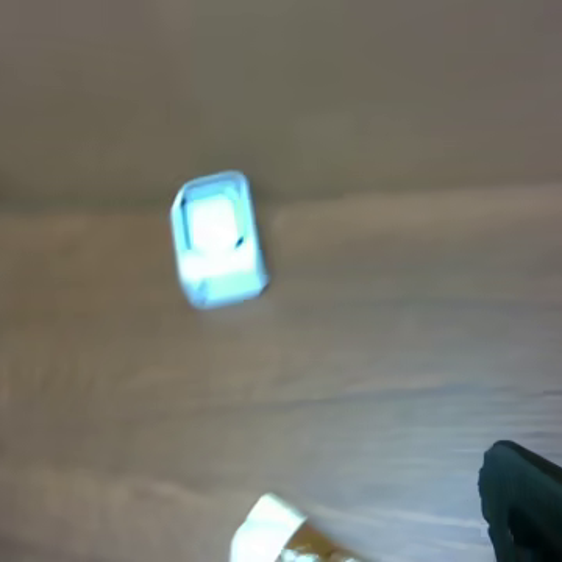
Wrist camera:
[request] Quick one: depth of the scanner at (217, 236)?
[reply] 57.3 centimetres
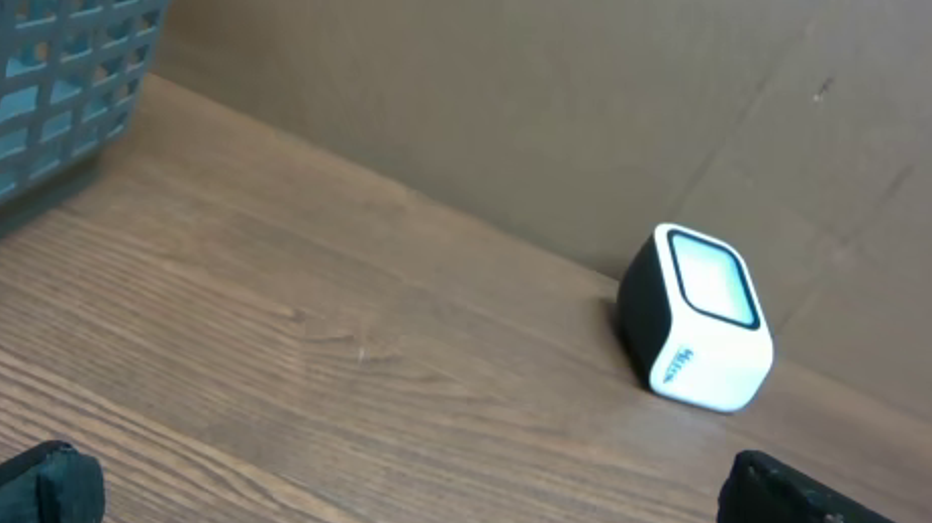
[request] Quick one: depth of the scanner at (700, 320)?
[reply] 46.7 centimetres
